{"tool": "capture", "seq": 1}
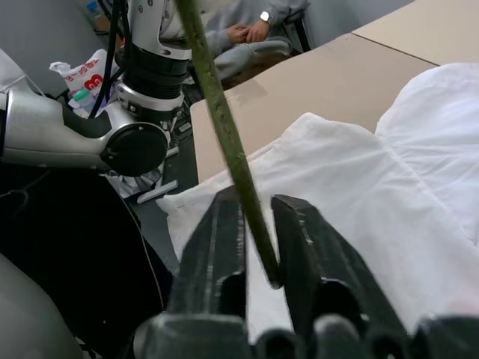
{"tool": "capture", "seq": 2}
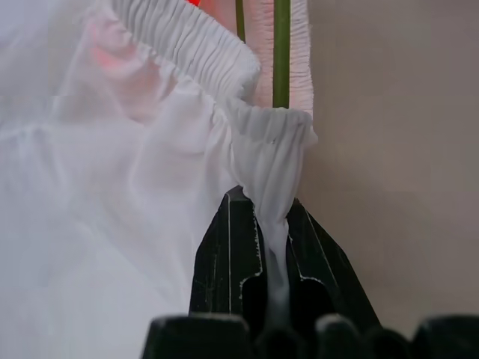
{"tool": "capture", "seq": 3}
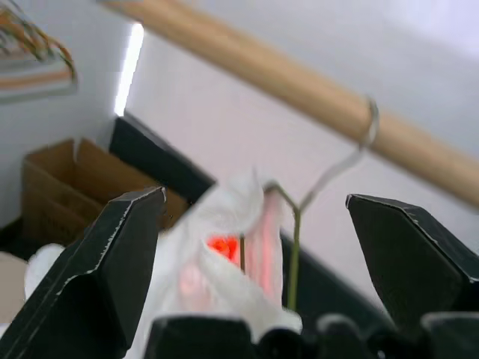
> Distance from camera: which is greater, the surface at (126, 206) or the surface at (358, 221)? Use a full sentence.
When the surface at (126, 206) and the surface at (358, 221) are compared by camera distance, the farther is the surface at (358, 221).
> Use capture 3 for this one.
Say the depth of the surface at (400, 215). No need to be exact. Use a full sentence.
Measured from the camera, the surface at (400, 215) is 3 inches away.
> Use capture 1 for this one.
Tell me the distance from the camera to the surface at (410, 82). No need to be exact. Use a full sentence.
Relative to the camera, the surface at (410, 82) sits at a depth of 14 inches.
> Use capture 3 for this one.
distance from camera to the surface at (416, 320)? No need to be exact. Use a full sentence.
The depth at the surface at (416, 320) is 3 inches.
